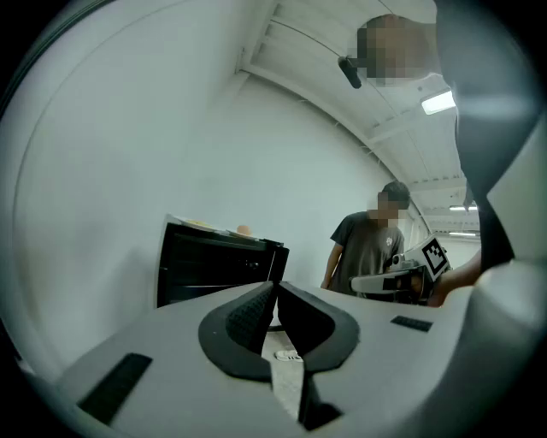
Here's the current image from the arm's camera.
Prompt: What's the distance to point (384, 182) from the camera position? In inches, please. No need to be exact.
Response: 77in

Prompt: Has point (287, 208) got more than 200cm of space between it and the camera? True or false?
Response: false

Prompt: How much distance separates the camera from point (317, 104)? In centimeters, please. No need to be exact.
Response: 130cm

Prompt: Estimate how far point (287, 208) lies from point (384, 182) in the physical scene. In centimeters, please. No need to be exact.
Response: 216cm

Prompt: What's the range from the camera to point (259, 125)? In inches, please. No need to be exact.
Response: 44in

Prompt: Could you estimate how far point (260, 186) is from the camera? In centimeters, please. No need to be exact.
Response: 112cm

